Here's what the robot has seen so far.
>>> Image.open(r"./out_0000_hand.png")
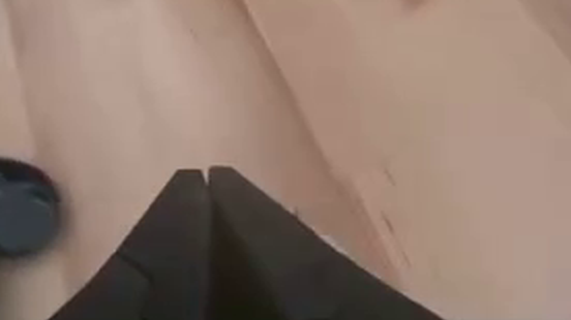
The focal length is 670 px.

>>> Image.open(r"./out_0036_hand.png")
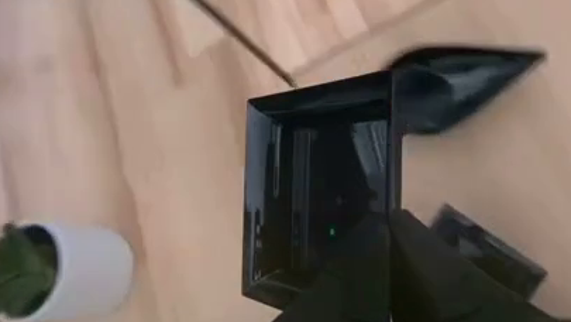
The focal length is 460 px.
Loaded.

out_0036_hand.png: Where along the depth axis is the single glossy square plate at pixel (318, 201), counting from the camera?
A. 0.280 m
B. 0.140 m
B. 0.140 m

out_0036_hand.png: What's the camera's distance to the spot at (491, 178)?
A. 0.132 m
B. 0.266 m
B. 0.266 m

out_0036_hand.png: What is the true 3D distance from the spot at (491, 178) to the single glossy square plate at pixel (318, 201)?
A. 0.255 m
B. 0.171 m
B. 0.171 m

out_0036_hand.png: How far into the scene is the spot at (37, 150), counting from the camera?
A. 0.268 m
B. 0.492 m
B. 0.492 m

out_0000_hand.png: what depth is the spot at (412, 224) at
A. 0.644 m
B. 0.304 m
B. 0.304 m

